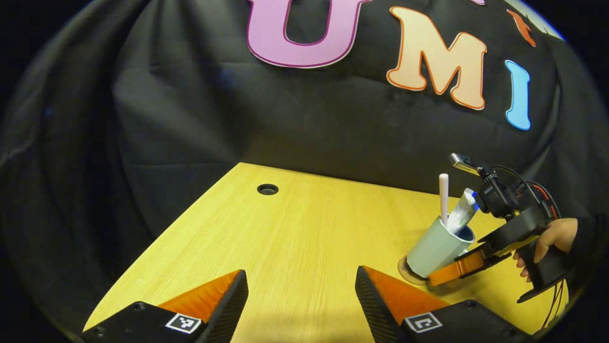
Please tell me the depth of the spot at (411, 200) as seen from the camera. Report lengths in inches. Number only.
22.1
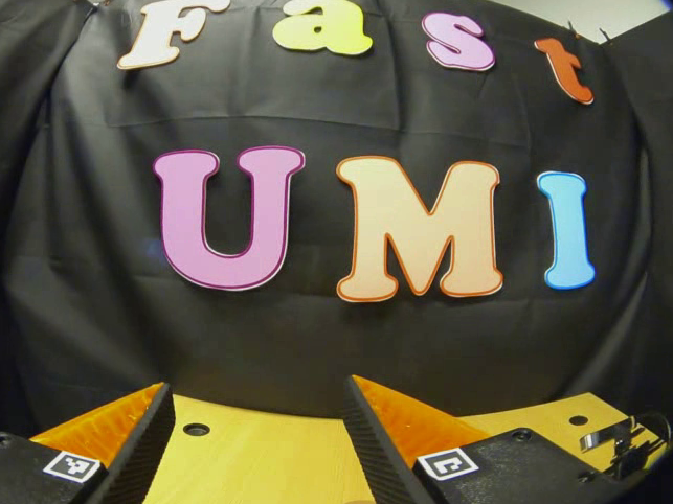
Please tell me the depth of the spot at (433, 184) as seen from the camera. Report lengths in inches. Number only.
24.8
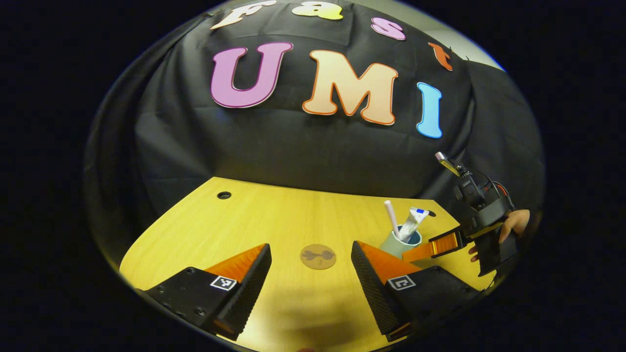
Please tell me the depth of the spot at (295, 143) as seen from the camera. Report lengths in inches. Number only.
20.8
